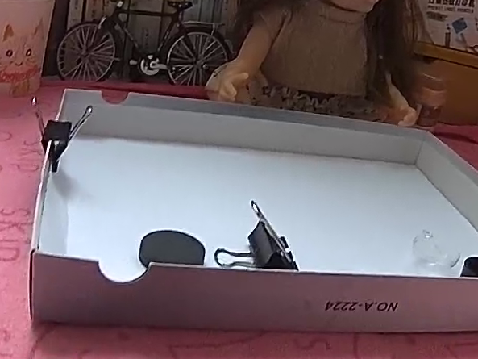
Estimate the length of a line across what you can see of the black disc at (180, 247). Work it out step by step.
Real size ≈ 3.5 cm
Edges: (138, 250), (204, 246)
Apparent size = √((204 − 138)² + (250 − 246)²) = 66 px
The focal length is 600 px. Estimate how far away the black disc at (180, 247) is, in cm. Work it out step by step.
Depth = focal length × real size / apparent size = 600 × 3.5 / 66 = 31.8 cm
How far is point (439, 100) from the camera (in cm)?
57.4
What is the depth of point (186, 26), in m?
0.572
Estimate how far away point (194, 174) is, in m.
0.410
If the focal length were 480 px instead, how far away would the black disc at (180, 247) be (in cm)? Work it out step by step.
Depth = focal length × real size / apparent size = 480 × 3.5 / 66 = 25.5 cm
